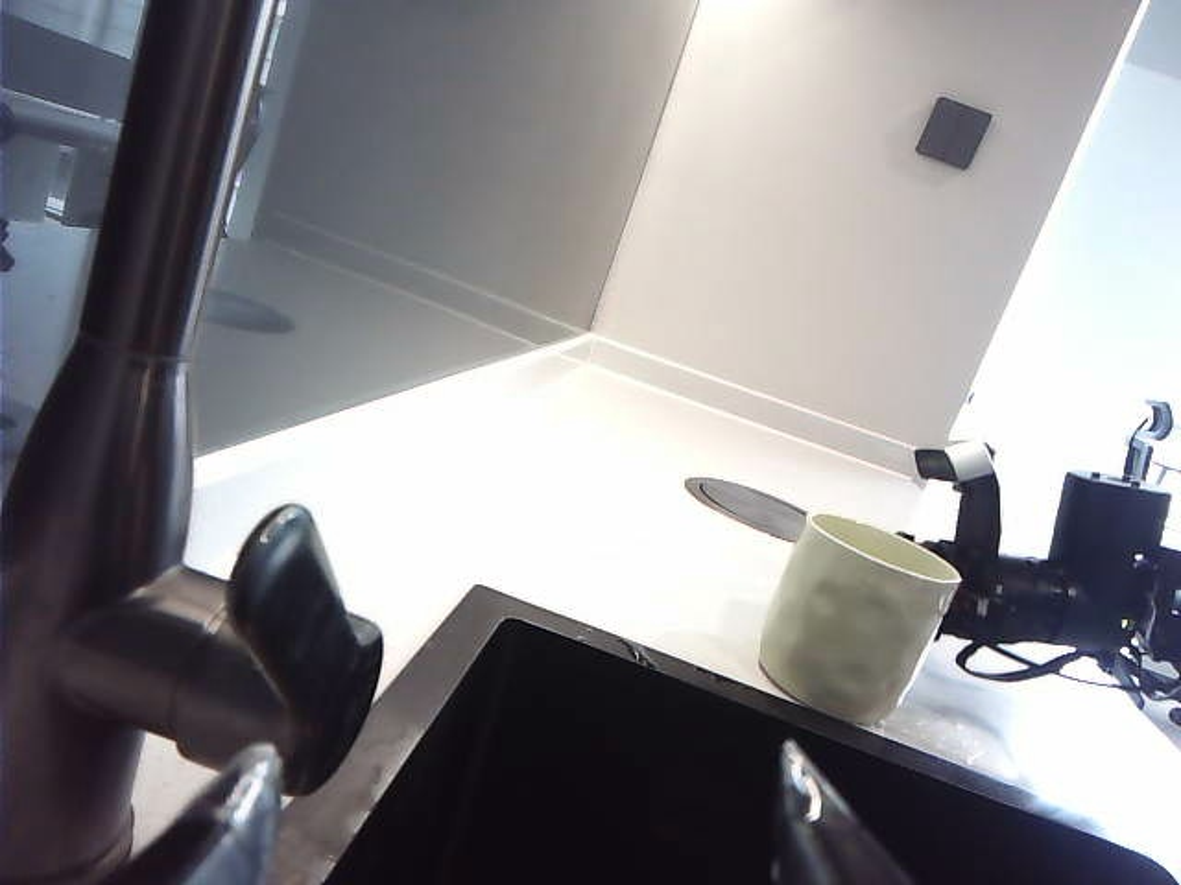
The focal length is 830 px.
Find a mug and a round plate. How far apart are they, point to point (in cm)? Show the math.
Mug: pixel (858, 618), depth ~ 45.5 cm
Round plate: pixel (748, 507), depth ~ 84.0 cm
Difference in the image plane ~ 3.1 cm
Depth difference = 84.0 - 45.5 = 38.5 cm
Total distance = sqrt(difference in the image plane**2 + depth difference**2) = sqrt(3.1**2 + 38.5**2) = 38.6 cm
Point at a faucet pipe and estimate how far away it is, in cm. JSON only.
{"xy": [130, 369], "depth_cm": 18.6}
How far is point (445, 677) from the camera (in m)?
0.36
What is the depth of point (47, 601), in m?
0.19
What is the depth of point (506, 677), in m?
0.44
